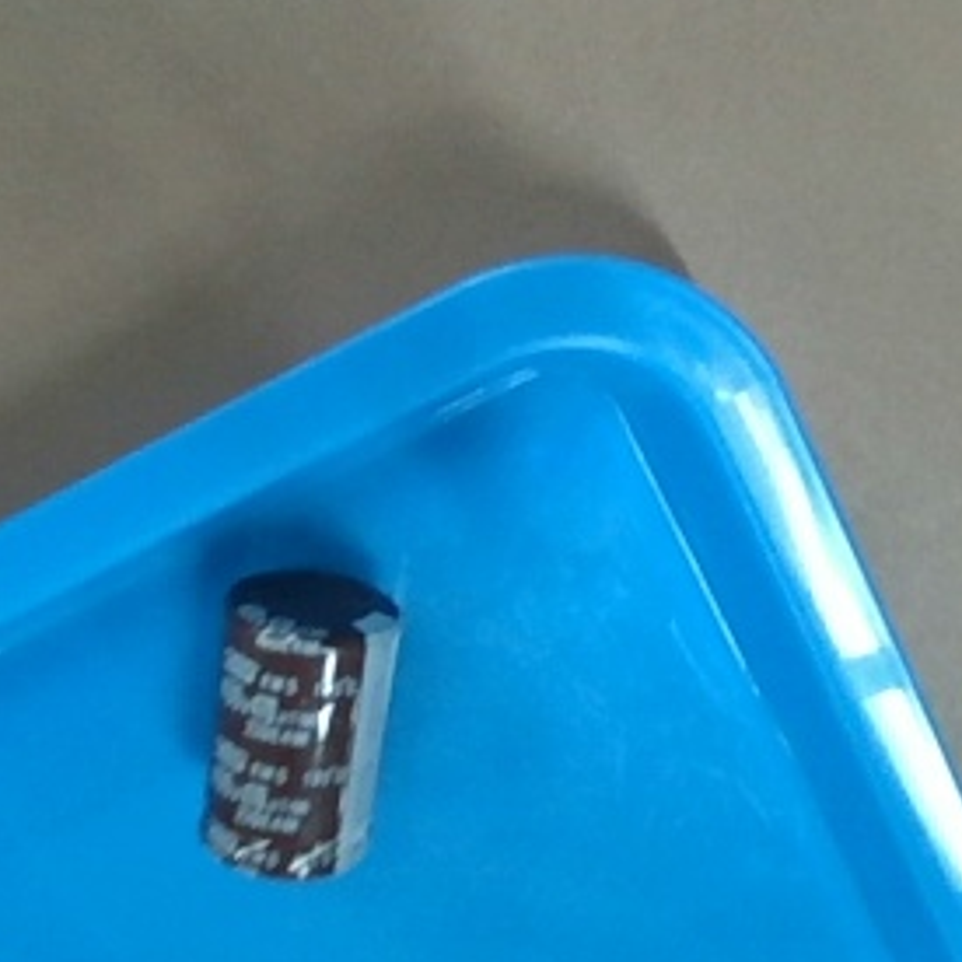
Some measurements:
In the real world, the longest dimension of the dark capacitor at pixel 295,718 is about 5.3 centimetres.
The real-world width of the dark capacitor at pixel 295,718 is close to 2.7 centimetres.
